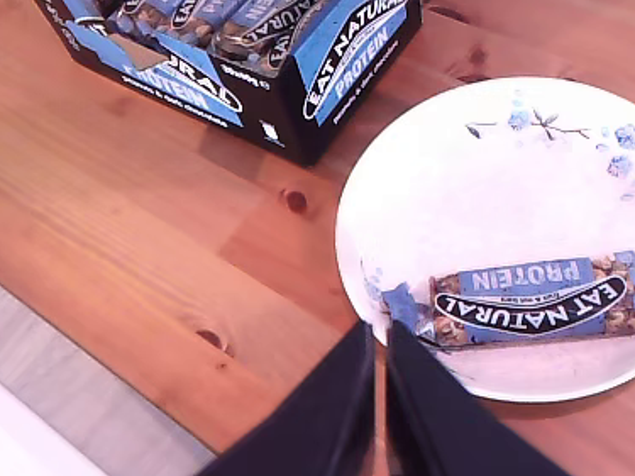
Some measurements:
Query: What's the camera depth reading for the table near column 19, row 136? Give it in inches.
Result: ~21.9 inches
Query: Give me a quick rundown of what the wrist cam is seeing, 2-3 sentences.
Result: A wooden table holds an open black and blue box of Eat Natural protein bars at the top left. On the right is a white plate with a blue floral pattern and a single wrapped bar on it. The dark gripper fingers are visible at the bottom, near the plate's edge.
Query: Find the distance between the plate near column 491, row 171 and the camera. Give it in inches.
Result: ~17.5 inches
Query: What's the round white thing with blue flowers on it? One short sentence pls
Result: It's a plate.
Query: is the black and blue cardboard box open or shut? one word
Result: Open
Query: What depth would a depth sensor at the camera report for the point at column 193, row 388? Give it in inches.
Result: ~16.8 inches
